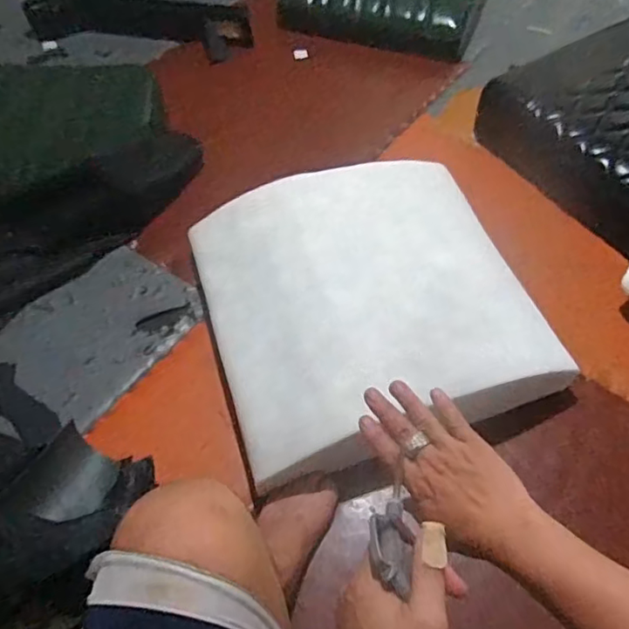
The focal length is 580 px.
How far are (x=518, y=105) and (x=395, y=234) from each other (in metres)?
0.464

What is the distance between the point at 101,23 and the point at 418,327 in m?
1.343

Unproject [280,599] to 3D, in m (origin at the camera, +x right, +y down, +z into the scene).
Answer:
(-0.024, 0.208, 0.422)

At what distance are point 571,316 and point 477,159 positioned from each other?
0.404 meters

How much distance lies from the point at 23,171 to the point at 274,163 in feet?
1.589

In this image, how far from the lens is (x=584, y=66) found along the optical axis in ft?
3.871

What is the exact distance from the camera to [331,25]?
1.553 m

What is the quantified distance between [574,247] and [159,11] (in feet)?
4.227

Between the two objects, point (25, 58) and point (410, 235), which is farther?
point (25, 58)

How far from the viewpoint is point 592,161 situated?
1.065 metres

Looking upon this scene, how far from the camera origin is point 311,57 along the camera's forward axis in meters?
1.509

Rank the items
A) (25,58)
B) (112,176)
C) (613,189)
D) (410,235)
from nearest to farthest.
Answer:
(410,235), (613,189), (112,176), (25,58)

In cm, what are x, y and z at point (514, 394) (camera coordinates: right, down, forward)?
(29.2, 11.7, 81.5)

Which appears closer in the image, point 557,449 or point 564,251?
point 557,449

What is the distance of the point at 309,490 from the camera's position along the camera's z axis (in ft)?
2.772

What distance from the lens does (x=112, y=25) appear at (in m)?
1.640

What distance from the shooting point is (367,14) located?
1.494m

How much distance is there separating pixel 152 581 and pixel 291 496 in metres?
0.504

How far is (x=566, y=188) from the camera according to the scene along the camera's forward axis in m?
1.129

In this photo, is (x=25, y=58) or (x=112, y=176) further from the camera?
(x=25, y=58)

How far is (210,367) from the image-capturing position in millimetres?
992

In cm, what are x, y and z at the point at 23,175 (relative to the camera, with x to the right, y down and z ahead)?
(-54.4, -26.0, 116.2)

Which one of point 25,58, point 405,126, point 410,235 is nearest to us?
point 410,235
